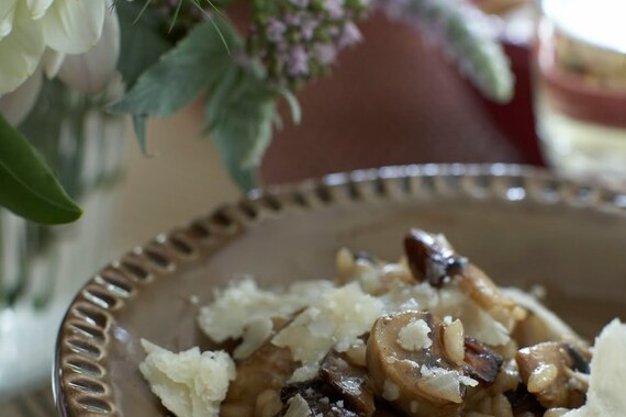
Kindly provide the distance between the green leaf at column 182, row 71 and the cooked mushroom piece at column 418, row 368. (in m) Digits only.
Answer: 0.117
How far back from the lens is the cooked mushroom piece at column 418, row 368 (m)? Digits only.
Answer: 0.476
